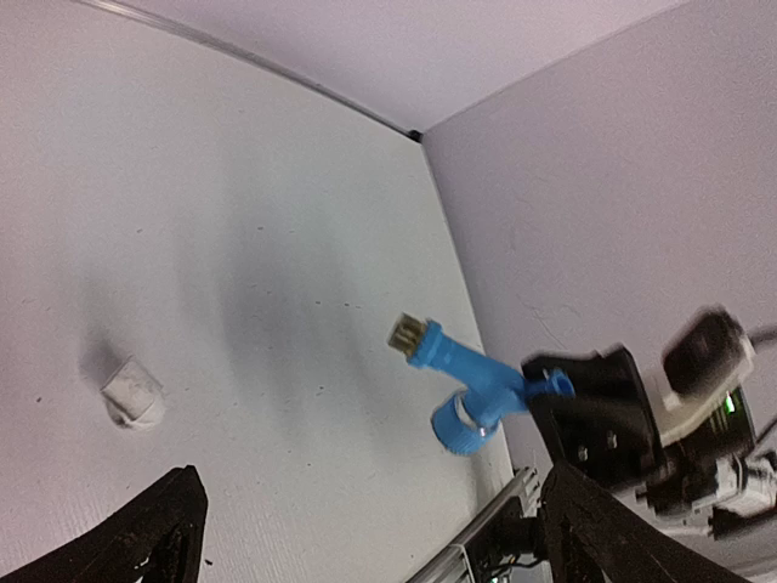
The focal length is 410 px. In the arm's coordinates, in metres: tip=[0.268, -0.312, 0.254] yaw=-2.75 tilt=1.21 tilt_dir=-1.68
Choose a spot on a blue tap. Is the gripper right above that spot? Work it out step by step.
Blue tap: at (465, 422)
Going straight down, the gripper lands at: (102, 466)
Offset right in the picture ≈ 0.133 m
Offset up in the picture ≈ 0.042 m
Picture right, in the arm's axes = (cos(yaw), sin(yaw)) = (cos(-2.75), sin(-2.75)) = (-0.924, -0.382)
Picture up, in the arm's axes = (-sin(yaw), cos(yaw)) = (0.382, -0.924)
Move = offset right × picture right + offset up × picture up = 0.133 × (-0.924, -0.382) + 0.042 × (0.382, -0.924) = (-0.107, -0.090) m
Goal = tip + move = (0.268, -0.312) + (-0.107, -0.090) = (0.161, -0.402) m
Distance to move = √((-0.107)² + (-0.090)²) = 0.140 m
Lined up (within 0.02 m)? 0.140 ≥ 0.02, so no
